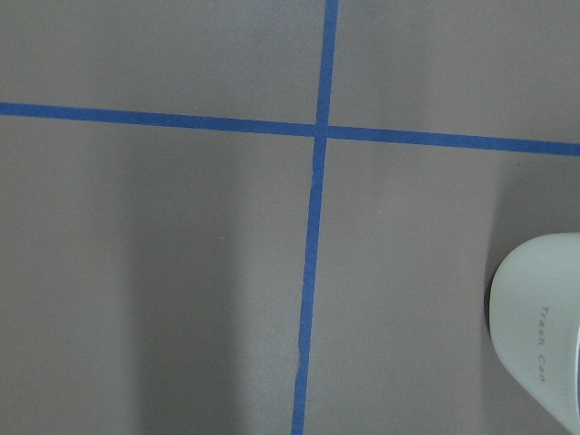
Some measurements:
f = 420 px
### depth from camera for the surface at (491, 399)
about 359mm

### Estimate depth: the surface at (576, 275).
about 248mm

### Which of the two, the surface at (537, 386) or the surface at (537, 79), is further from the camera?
the surface at (537, 79)

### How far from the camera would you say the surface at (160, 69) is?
about 337mm

